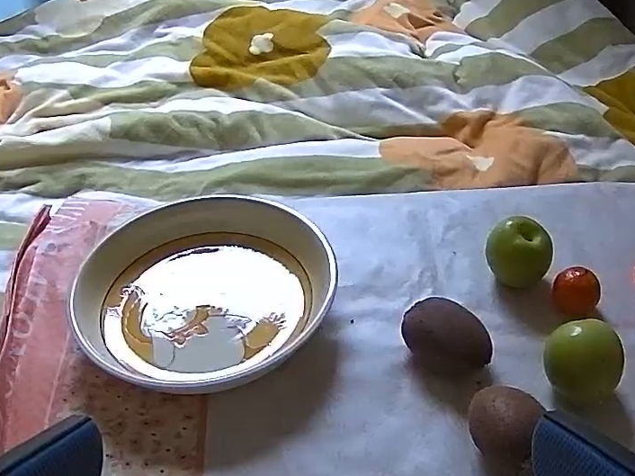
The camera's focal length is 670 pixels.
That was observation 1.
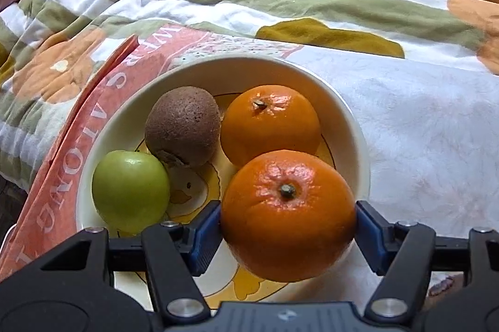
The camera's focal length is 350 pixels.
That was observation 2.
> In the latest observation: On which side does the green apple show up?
left
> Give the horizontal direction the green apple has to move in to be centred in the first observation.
left
